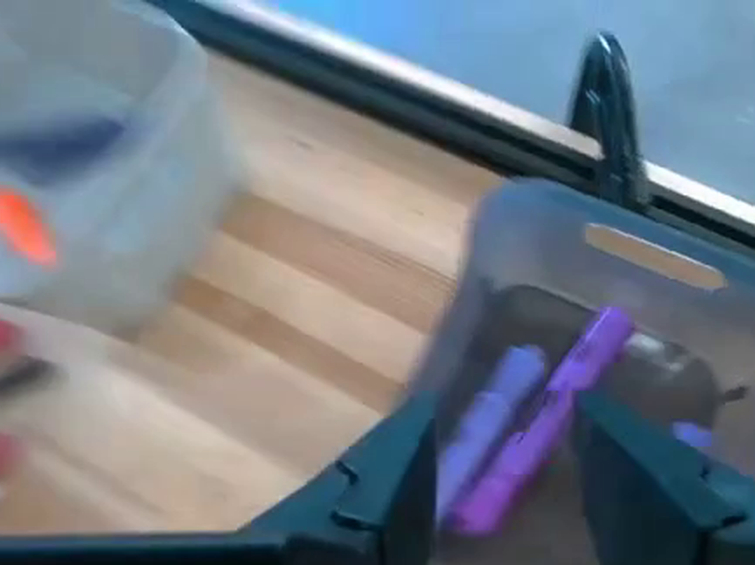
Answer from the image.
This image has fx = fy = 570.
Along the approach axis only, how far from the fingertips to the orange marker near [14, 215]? Approx. 201 mm.
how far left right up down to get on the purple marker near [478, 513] The offset is 2 mm left and 104 mm down.
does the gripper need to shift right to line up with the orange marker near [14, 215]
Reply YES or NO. NO.
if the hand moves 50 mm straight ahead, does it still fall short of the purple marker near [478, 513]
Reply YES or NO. YES.
